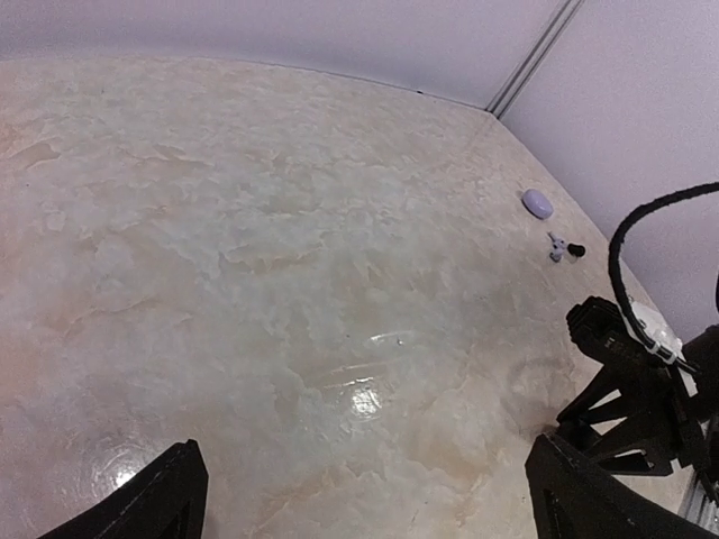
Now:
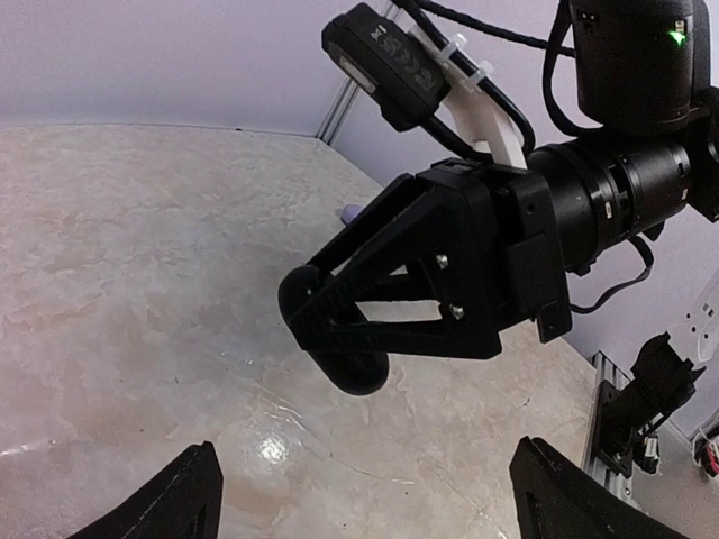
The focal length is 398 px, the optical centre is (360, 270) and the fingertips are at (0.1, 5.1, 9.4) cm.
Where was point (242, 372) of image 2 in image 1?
[454, 342]
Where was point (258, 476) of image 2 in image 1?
[464, 444]
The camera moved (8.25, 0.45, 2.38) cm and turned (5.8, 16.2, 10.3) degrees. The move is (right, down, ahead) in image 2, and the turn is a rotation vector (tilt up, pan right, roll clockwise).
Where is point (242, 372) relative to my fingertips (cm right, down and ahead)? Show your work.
In image 1: (454, 342)
Lens distortion: too large to triangulate
Depth ≈ 26.8 cm
Right of the camera ≈ -8.4 cm
Down from the camera ≈ 7.3 cm
From the fingertips = (right, down, depth) - fingertips = (-8.4, 7.3, 26.8) - (0.1, 5.1, 9.4) = (-8.5, 2.2, 17.4) cm
Between the fingers? no
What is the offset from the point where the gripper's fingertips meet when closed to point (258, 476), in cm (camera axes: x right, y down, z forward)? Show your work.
In image 1: (464, 444)
Lens distortion: too large to triangulate
Depth ≈ 21.0 cm
Right of the camera ≈ -6.1 cm
Down from the camera ≈ 12.3 cm
From the fingertips = (right, down, depth) - fingertips = (-6.1, 12.3, 21.0) - (0.1, 5.1, 9.4) = (-6.2, 7.2, 11.6) cm
Between the fingers? no
